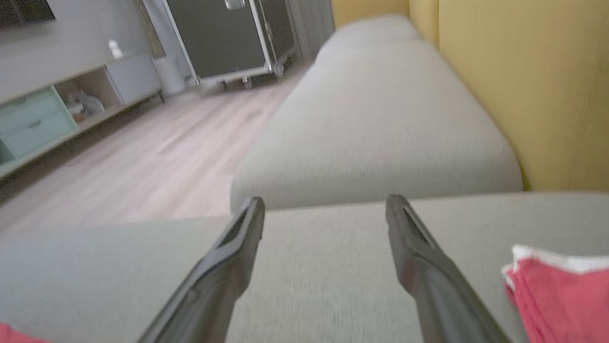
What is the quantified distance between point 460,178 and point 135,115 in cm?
300.1

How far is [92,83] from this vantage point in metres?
2.49

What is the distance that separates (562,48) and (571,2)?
58 mm

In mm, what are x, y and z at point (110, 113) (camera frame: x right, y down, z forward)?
(-1530, -459, 2461)

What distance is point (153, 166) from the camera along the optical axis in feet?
5.53

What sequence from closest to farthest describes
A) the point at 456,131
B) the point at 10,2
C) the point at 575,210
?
the point at 575,210, the point at 456,131, the point at 10,2

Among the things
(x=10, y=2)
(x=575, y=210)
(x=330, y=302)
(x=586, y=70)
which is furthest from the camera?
(x=10, y=2)

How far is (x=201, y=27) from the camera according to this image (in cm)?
248.5

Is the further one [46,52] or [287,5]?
[287,5]

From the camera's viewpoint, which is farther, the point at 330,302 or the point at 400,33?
the point at 400,33

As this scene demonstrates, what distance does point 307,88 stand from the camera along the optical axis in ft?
3.25

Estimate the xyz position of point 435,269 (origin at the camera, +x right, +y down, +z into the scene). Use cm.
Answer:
(3.4, 2.5, 7.5)

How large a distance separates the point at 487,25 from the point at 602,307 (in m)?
0.70

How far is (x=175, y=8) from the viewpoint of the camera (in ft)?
8.04

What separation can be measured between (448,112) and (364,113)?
179 millimetres

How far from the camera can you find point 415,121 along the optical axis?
1.992 feet

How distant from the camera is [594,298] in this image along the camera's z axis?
183 millimetres

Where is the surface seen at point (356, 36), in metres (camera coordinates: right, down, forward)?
(0.307, -0.796, 1.786)

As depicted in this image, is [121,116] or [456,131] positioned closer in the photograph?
[456,131]

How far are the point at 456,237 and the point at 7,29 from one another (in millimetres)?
2909

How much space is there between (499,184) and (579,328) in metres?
0.37

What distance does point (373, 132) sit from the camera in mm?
604

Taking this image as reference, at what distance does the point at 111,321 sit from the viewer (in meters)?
0.30
